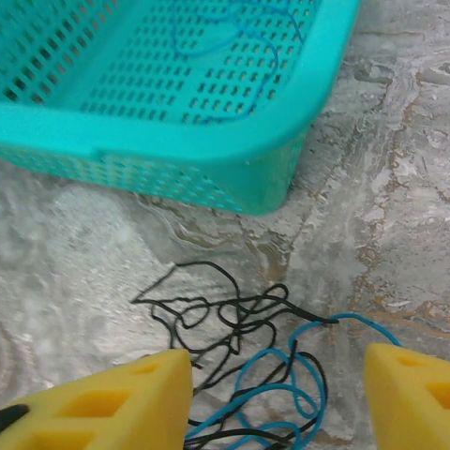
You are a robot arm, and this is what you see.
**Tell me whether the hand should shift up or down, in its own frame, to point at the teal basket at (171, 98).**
up

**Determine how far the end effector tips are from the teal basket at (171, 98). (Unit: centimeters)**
about 22.9 cm

